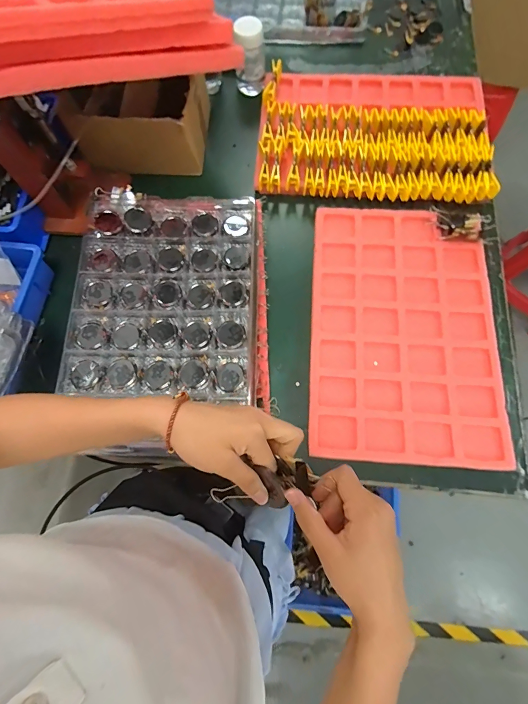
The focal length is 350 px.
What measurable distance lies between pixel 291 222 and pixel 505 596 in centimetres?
144.4

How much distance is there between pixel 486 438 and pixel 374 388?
0.630ft

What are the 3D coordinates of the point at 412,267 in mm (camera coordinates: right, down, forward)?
(292, -167, 696)

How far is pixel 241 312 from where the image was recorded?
0.588 metres

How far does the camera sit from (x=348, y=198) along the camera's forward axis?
76.0cm

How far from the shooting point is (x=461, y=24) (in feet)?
3.096

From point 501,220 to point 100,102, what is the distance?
1.922 metres

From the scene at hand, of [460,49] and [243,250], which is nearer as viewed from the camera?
[243,250]

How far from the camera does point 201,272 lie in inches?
24.18

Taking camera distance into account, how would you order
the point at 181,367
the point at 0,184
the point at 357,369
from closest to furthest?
the point at 181,367, the point at 357,369, the point at 0,184

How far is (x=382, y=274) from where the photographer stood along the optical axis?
69.4 cm

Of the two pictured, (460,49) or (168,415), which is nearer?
(168,415)

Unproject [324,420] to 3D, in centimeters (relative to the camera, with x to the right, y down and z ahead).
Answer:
(10.4, 11.7, 60.7)

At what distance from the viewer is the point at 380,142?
0.742 meters

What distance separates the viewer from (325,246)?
71.9cm

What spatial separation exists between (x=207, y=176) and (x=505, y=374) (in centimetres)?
74.2

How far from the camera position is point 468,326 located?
64.6 centimetres

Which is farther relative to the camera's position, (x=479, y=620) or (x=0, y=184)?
(x=479, y=620)

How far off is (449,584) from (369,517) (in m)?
1.378

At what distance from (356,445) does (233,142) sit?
712mm

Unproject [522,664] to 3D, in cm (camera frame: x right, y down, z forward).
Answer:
(84.7, 102.6, 115.8)

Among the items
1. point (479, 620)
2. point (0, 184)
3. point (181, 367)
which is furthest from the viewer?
point (479, 620)

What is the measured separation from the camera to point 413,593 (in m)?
1.323
